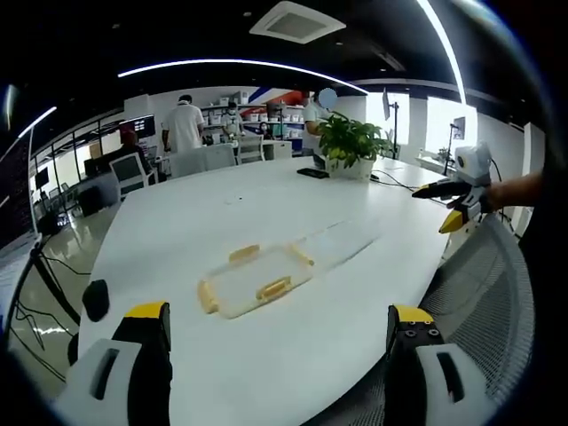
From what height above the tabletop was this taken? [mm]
235 mm
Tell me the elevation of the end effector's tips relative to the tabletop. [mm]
132 mm
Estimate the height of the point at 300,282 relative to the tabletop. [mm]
0 mm
